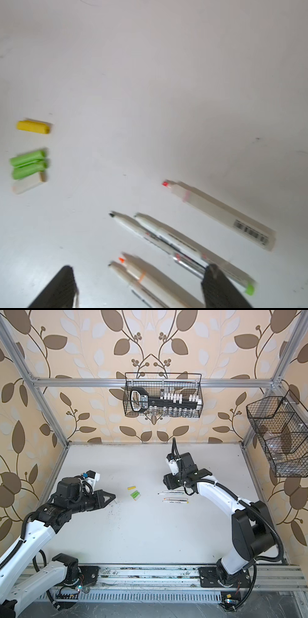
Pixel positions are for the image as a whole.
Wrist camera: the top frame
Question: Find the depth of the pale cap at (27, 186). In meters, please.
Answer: 0.255 metres.

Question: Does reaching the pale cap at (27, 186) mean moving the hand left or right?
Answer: Left.

